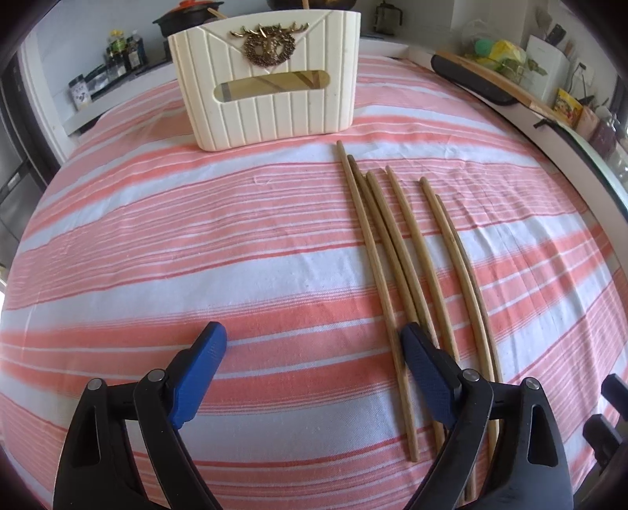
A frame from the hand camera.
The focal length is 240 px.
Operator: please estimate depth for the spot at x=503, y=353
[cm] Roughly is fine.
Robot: about 10 cm
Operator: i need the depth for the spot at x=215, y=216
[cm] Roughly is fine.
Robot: about 15 cm
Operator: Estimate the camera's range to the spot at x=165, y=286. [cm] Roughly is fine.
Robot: about 13 cm
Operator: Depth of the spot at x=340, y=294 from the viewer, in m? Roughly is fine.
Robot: about 0.13 m
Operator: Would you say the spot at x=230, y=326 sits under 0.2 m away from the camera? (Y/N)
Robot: Y
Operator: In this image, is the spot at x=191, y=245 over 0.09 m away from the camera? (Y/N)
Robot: Y
